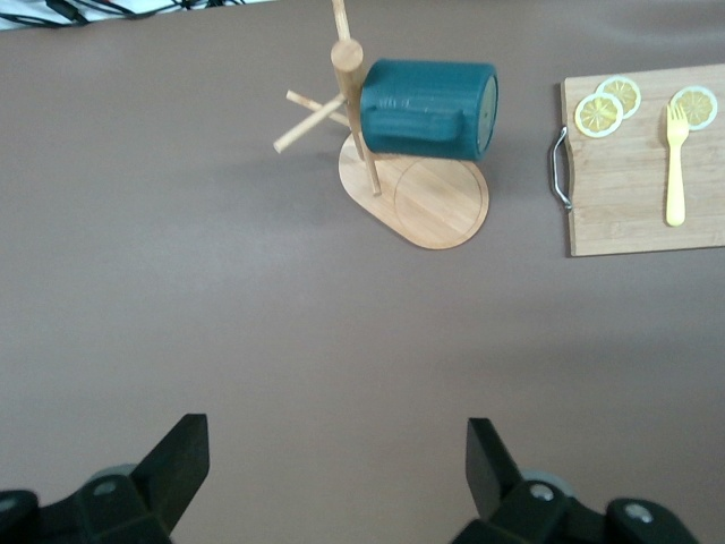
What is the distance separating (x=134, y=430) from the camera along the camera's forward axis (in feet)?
2.110

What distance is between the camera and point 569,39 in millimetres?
596

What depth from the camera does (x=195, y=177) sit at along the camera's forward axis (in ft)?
2.068

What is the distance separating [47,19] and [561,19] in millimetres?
728

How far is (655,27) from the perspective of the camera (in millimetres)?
587

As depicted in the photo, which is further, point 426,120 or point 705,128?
point 705,128

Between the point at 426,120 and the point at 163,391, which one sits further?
the point at 163,391

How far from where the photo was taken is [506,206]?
60.6 centimetres

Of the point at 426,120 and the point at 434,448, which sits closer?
the point at 426,120

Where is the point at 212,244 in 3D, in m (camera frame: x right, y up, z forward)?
(-0.221, 0.047, 0.631)

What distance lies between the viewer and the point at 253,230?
24.69 inches

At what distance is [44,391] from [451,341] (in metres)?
0.605

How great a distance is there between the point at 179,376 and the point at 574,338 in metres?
0.565

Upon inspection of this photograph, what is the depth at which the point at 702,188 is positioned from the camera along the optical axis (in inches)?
22.73

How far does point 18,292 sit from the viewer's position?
0.648 m

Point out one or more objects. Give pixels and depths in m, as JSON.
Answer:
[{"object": "cup", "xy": [431, 108], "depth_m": 0.336}]

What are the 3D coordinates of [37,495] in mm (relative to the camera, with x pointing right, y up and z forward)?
(-491, -328, 653)

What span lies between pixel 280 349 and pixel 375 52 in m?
0.440
